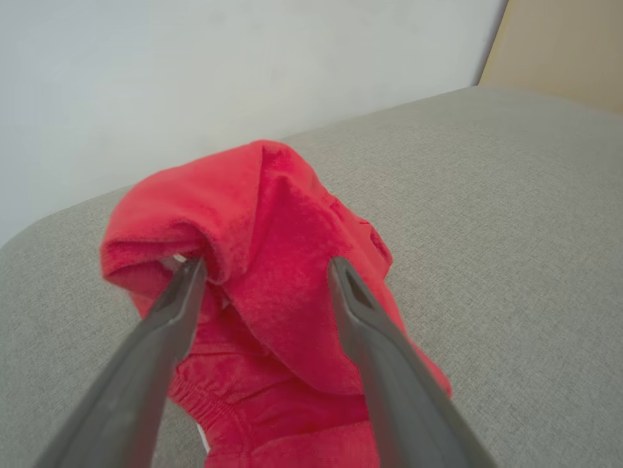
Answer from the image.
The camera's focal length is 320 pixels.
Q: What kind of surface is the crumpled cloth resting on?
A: It is resting on a grey surface with a finely speckled look.
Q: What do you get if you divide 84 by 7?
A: Dividing 84 by 7 gives 12.
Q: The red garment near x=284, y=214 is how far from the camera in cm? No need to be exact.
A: Somewhere near 12 centimeters.
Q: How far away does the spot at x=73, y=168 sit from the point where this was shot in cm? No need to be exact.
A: 38 centimeters from the camera.
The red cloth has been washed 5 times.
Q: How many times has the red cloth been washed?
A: The red cloth has been washed 5 times.
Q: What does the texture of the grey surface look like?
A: Fine, grainy speckles
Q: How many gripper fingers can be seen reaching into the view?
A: Two gripper fingers can be seen.
